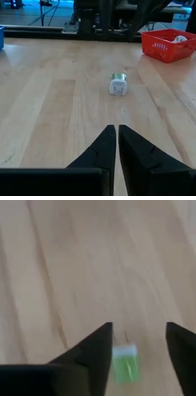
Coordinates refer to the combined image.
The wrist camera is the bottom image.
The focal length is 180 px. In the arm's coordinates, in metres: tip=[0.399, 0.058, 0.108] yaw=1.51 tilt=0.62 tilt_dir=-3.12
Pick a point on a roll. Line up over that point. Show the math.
Roll: pixel (124, 363)
Where the gripper would land: (135, 336)
Offset right in the image: about -0.013 m
Offset up in the image: about -0.029 m
Image right, in the arm's axes = (cos(yaw), sin(yaw)) = (cos(1.51), sin(1.51)) = (0.061, 0.998)
Image up, in the arm's axes = (-sin(yaw), cos(yaw)) = (-0.998, 0.061)
Move = offset right * image right + offset up * image up = -0.013 * (0.061, 0.998) + (-0.029) * (-0.998, 0.061) = (0.028, -0.015) m
Goal = tip + move = (0.399, 0.058) + (0.028, -0.015) = (0.427, 0.043) m
Length of the move = sqrt(0.028^2 + (-0.015)^2) = 0.032 m
Lined up to begin with (within 0.02 m)? 0.032 >= 0.02, so no
